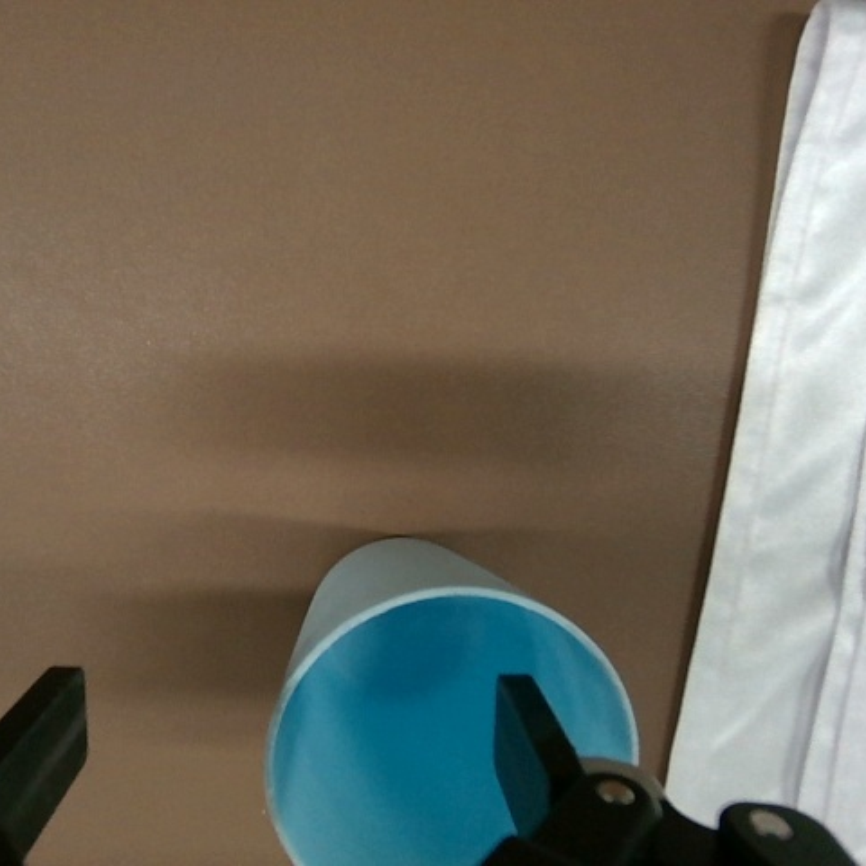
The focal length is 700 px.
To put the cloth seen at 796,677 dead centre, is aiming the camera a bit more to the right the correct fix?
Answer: Yes
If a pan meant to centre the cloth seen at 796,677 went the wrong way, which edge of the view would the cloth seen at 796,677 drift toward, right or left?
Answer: Right
